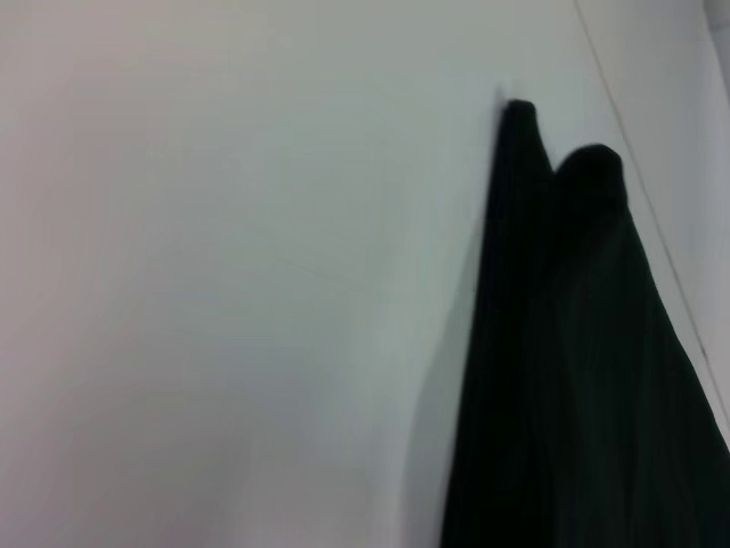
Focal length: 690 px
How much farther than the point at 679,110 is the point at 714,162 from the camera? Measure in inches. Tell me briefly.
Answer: Estimated 6.1 in.
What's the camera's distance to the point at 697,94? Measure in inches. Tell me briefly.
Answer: Its depth is about 32.1 in.
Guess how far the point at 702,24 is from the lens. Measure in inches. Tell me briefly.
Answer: About 37.4 in from the camera.
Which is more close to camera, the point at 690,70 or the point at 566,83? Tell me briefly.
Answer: The point at 566,83 is the nearer one.
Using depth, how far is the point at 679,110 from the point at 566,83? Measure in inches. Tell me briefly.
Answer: They're about 14.6 in apart.
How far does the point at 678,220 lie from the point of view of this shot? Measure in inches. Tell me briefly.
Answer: That's 24.4 in.
